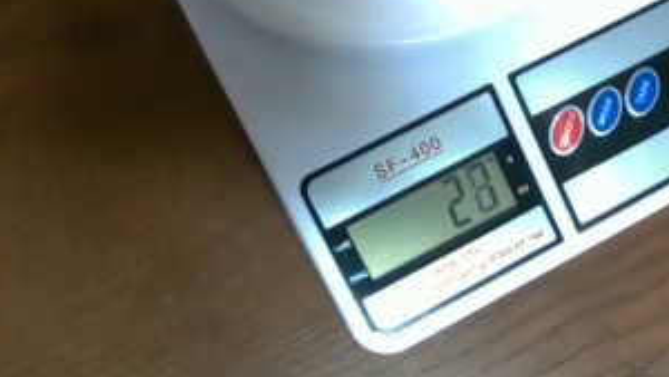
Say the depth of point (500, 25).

22.4 centimetres.

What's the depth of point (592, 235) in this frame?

22.8 centimetres.

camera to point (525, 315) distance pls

24.0 centimetres.

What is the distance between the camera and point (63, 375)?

23.4 centimetres.

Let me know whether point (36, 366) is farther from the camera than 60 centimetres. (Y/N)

N.

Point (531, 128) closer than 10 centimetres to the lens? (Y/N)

N.

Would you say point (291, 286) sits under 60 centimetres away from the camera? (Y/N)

Y.

